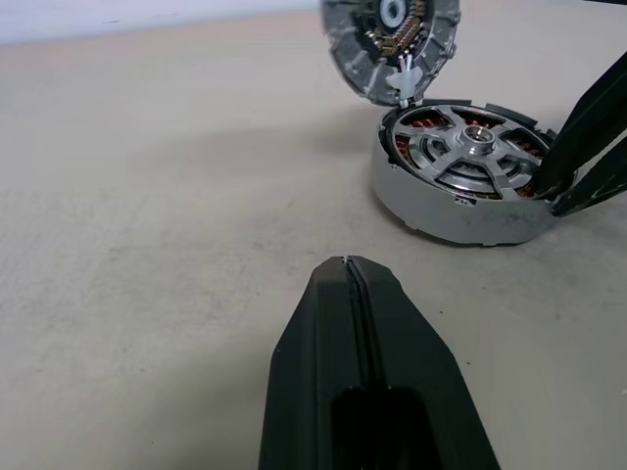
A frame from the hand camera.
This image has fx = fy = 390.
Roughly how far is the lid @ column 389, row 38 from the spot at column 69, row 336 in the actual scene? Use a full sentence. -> The straight-line distance between the lid @ column 389, row 38 and the spot at column 69, row 336 is 20.4 cm.
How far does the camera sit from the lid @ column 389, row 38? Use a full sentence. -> The z-distance from the camera to the lid @ column 389, row 38 is 20.5 cm.
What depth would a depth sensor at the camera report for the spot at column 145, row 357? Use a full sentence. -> The distance between the lens and the spot at column 145, row 357 is 13.1 cm.
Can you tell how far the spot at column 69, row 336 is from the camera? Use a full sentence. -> From the lens, the spot at column 69, row 336 is about 13.9 cm away.
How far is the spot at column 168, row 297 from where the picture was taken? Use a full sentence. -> The spot at column 168, row 297 sits 15.2 cm from the camera.
